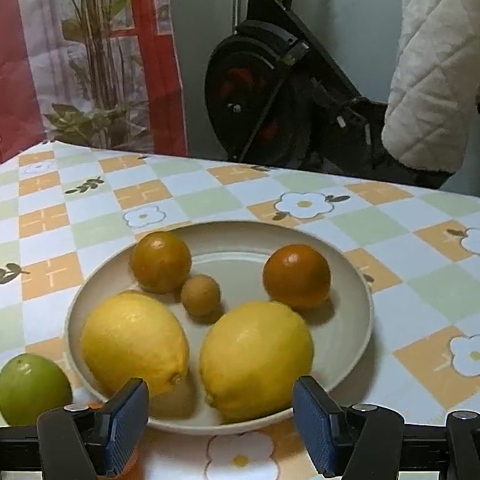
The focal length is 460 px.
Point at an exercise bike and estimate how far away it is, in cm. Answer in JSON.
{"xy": [280, 100], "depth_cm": 122.1}
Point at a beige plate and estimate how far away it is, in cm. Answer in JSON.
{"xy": [229, 253], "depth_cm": 36.2}
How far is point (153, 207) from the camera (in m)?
0.460
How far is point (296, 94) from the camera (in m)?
1.169
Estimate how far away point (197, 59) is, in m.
1.502
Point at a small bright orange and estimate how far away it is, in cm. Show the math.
Pixel: (295, 272)
Edge pixels: (263, 276), (330, 276)
Apparent span = 330 − 263 = 67 px
Physical span ≈ 4.4 cm
Depth = focal length × physical span ÷ apparent span = 460 × 4.4 ÷ 67 = 30.2 cm
